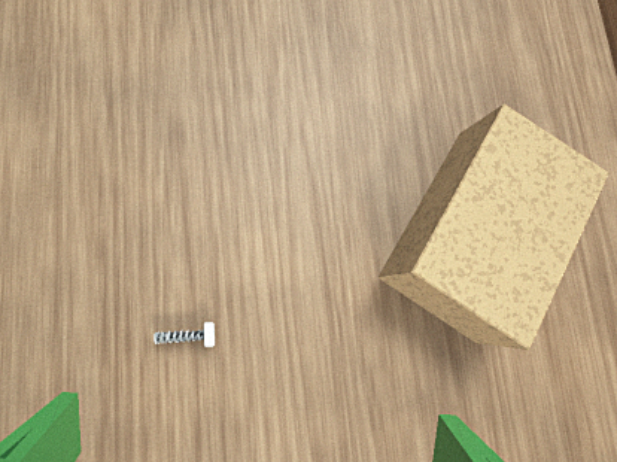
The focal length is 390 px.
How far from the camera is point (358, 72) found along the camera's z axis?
24.3cm

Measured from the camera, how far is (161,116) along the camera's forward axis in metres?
0.205

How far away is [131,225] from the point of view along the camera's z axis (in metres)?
0.190

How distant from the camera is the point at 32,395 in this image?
0.164 meters

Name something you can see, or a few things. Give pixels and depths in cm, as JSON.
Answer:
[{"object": "bolt", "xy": [188, 336], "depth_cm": 18.1}, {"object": "box", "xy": [497, 230], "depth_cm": 20.1}]

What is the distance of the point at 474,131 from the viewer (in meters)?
0.230

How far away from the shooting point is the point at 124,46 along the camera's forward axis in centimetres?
20.7

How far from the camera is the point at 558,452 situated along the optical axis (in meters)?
0.229

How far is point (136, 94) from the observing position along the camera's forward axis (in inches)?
8.03

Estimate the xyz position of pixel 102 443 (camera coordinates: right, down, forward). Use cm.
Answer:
(-9.8, 10.1, 16.9)
